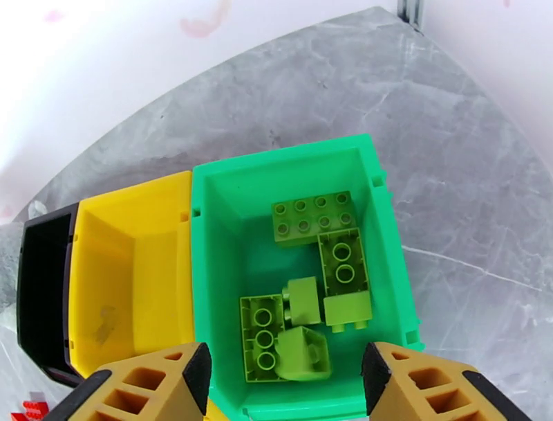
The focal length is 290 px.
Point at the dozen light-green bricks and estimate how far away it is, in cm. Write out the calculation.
Location: (314, 218)
Endpoints: (273, 226), (353, 212)
Size in the image = √((353 - 273)² + (226 - 212)²) = 81 px
Real size ≈ 6.2 cm
Distance = focal length × real size / size in the image = 290 × 6.2 / 81 = 22.2 cm
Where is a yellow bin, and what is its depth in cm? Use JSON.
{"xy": [132, 264], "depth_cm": 25.7}
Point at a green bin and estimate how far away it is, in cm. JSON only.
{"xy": [221, 208], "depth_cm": 20.4}
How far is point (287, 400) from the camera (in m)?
0.16
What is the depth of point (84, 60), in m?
0.25
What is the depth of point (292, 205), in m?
0.23
